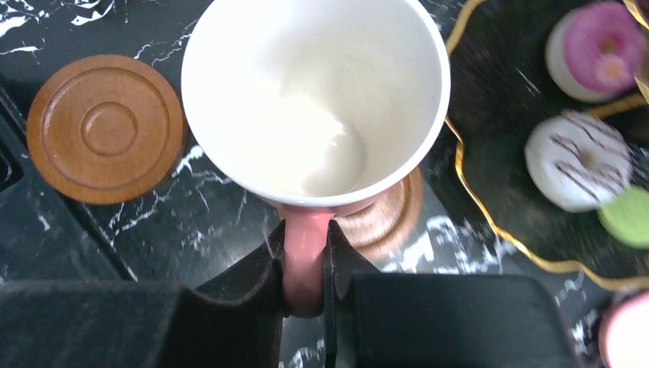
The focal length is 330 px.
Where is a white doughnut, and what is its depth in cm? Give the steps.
Location: (582, 162)
Endpoints: (555, 116), (601, 204)
Size in the image = sqrt((601 - 555)**2 + (204 - 116)**2) = 99 px
Real size ~ 6.9 cm
Depth = focal length * real size / size in the image = 330 * 6.9 / 99 = 23.0 cm
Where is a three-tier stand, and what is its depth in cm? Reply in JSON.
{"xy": [493, 130], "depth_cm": 26.4}
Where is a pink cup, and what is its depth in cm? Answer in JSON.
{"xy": [314, 100], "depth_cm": 15.3}
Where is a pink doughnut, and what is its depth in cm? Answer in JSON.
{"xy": [601, 46], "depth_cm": 23.4}
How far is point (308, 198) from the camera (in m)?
0.10
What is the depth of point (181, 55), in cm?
25.7
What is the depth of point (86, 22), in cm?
25.6
